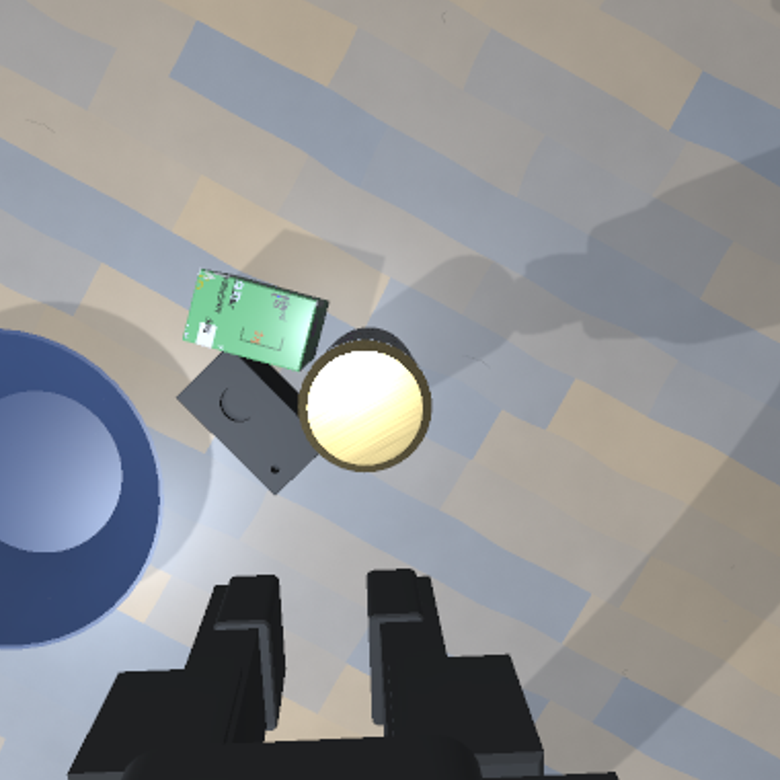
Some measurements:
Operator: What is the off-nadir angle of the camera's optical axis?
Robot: about 8°
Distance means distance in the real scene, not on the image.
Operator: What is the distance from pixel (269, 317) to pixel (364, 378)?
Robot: about 7 centimetres
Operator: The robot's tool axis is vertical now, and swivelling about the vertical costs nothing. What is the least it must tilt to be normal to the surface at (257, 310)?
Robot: about 0°
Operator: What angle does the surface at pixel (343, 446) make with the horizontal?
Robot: about 1°
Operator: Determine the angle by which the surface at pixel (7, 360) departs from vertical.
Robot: about 41°
